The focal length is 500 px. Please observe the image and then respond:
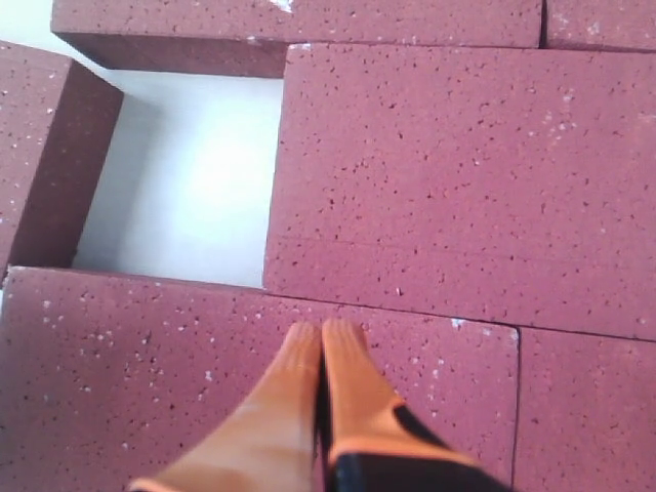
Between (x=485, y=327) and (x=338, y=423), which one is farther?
(x=485, y=327)

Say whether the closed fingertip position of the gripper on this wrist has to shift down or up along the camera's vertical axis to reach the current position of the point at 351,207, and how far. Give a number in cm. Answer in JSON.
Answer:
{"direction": "up", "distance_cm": 3.9}

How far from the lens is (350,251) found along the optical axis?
0.221 m

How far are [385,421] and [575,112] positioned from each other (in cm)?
18.5

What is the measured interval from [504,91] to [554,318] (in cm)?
9.7

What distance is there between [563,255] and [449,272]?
1.81 inches

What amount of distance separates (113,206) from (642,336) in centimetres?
26.8

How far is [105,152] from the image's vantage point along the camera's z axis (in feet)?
0.956

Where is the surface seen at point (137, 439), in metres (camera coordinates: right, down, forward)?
(-0.083, 0.095, 0.226)

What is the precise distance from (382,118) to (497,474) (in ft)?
0.507

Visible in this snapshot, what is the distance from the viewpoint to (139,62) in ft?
0.932

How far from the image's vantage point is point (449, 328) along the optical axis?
0.211 m

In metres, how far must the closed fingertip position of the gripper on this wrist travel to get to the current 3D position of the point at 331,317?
0.099

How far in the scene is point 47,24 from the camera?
0.303 meters

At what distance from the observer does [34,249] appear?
0.842 feet

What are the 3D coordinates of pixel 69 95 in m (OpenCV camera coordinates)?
(-0.128, -0.064, 0.255)

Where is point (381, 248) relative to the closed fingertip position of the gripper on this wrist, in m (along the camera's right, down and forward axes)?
(0.025, -0.021, 0.099)

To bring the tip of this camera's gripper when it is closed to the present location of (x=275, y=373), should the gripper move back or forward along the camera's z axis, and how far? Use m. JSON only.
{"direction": "back", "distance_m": 0.030}

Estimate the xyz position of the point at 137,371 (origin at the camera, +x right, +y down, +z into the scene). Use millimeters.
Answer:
(-84, 66, 228)

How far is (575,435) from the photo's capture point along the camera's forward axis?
0.202 metres

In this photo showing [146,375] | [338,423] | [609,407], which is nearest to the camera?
[338,423]

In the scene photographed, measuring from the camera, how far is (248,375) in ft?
0.725

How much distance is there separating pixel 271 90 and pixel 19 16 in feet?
0.532

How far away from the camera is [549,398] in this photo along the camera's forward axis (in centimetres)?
20.4

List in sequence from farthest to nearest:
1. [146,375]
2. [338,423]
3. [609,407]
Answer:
1. [146,375]
2. [609,407]
3. [338,423]

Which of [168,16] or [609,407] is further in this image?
[168,16]
